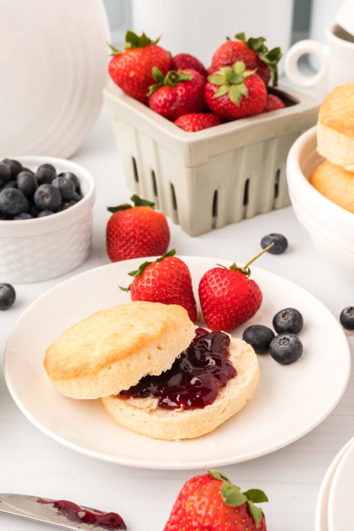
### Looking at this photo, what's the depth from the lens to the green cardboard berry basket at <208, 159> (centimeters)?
54.6 cm

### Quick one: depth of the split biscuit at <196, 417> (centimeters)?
40.5 cm

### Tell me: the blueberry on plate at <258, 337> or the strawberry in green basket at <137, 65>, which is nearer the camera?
The blueberry on plate

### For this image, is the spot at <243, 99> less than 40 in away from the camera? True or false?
True

